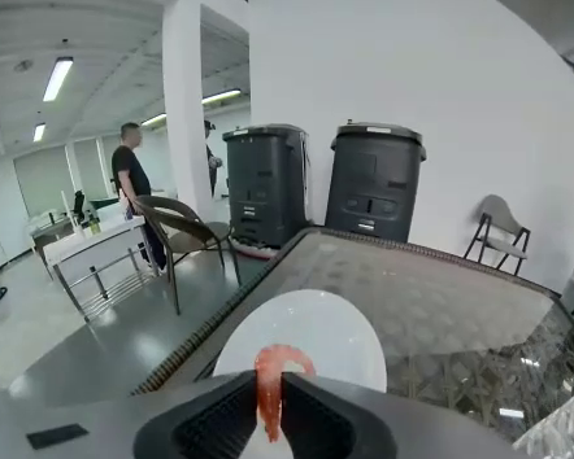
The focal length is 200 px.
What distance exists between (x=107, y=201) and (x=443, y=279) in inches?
213.49

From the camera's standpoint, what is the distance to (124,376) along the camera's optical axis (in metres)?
0.578

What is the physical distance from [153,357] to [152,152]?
5449 millimetres

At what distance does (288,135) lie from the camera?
53.20 inches

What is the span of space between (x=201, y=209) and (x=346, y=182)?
3.766ft

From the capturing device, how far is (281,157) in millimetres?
1363

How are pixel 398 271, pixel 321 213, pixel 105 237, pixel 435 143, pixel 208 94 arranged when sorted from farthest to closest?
pixel 208 94, pixel 321 213, pixel 435 143, pixel 105 237, pixel 398 271

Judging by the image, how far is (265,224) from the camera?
1562 mm

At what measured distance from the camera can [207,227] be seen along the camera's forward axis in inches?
37.28

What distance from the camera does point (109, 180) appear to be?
150.89 inches

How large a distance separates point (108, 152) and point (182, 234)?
4.982 meters

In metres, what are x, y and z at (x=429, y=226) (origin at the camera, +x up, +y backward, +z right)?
(0.082, -1.712, 1.367)

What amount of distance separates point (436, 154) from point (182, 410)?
2112mm

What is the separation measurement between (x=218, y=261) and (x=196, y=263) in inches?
7.62

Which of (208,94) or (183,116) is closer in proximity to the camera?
(183,116)

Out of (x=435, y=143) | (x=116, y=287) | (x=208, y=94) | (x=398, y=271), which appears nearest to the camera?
(x=398, y=271)

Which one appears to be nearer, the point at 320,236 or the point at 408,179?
the point at 320,236

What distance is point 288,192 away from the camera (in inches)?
58.68

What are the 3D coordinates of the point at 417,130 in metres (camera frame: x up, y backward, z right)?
(0.888, -1.506, 1.105)

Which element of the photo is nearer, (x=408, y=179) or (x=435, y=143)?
(x=408, y=179)

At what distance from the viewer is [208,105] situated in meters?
4.042

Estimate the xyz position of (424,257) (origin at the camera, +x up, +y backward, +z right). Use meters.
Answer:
(-0.042, -0.327, 0.255)

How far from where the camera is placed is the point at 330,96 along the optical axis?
168.7cm
